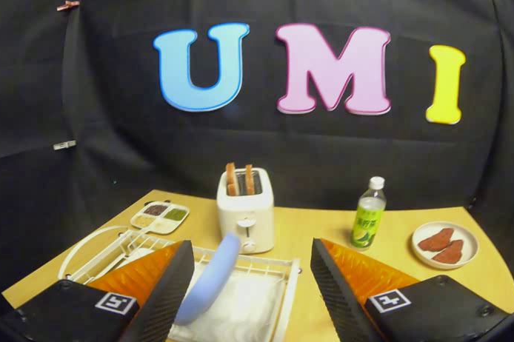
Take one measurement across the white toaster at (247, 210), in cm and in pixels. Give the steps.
True span: about 11.1 cm
Endpoints: (218, 214), (273, 208)
Apparent span = sqrt((273 - 218)^2 + (214 - 208)^2) = 55 px
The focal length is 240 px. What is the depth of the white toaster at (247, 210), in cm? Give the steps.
Distance from the camera = focal length * true span / apparent span = 240 * 11.1 / 55 = 48.4 cm
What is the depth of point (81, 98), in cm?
70.8
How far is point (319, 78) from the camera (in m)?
0.637
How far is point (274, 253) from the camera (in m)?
0.511
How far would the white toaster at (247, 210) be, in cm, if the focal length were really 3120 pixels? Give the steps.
Distance from the camera = focal length * true span / apparent span = 3120 * 11.1 / 55 = 629.7 cm
